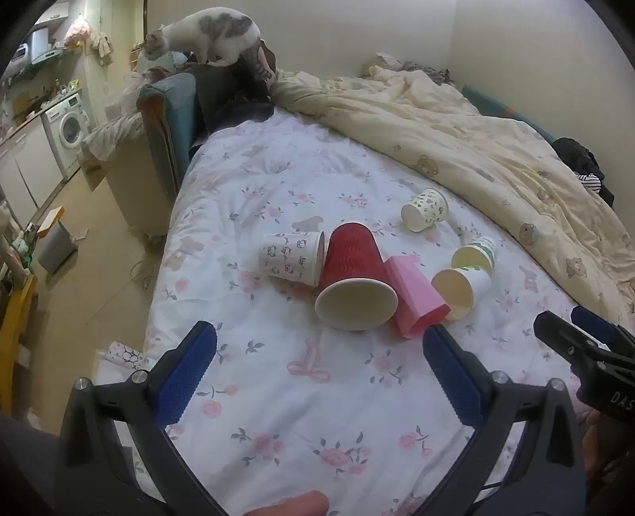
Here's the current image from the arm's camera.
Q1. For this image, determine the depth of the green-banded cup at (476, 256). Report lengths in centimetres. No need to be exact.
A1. 31 centimetres.

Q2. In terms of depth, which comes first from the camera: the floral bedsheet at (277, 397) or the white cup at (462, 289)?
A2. The floral bedsheet.

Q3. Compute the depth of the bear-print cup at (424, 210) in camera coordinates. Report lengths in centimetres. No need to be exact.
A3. 38 centimetres.

